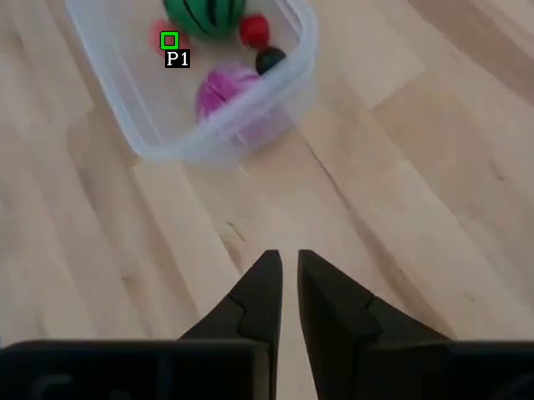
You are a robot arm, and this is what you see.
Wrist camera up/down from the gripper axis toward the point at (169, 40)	up
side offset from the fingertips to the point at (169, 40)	left: 8 cm
